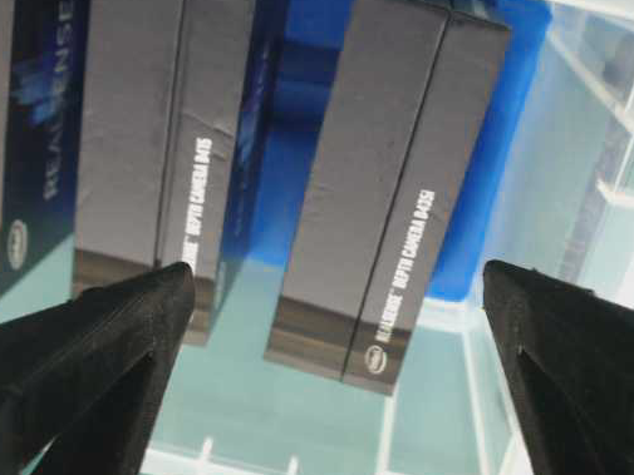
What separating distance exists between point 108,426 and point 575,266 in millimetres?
165

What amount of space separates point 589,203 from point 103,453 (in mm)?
174

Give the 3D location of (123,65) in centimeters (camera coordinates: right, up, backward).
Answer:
(-6.6, 5.9, -28.0)

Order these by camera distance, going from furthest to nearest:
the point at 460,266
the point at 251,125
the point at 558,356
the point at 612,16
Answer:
the point at 460,266 > the point at 251,125 > the point at 612,16 > the point at 558,356

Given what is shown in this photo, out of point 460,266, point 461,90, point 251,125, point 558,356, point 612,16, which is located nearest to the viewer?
point 558,356

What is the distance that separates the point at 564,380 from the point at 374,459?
7.25 inches

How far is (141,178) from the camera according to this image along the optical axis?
0.968 feet

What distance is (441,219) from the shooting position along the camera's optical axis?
11.20 inches

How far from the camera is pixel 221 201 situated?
29.5 cm

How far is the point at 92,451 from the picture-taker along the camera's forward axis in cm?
12.4

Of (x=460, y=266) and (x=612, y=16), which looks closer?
(x=612, y=16)

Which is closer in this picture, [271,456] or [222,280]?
[271,456]

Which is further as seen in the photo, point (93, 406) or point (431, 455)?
point (431, 455)

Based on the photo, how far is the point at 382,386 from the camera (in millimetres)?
313

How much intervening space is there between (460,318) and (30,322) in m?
0.301

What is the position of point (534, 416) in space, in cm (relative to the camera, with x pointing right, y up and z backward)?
(3.5, -2.9, -13.2)

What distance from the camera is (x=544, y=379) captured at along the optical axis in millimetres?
131

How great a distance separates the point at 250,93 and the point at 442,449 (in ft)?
0.492

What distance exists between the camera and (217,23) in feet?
0.883

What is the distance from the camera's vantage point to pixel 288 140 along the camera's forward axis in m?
0.382

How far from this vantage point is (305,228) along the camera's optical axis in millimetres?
293

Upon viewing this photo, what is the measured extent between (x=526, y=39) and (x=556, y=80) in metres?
0.034

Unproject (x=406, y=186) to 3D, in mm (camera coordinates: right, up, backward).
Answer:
(31, 18, -281)
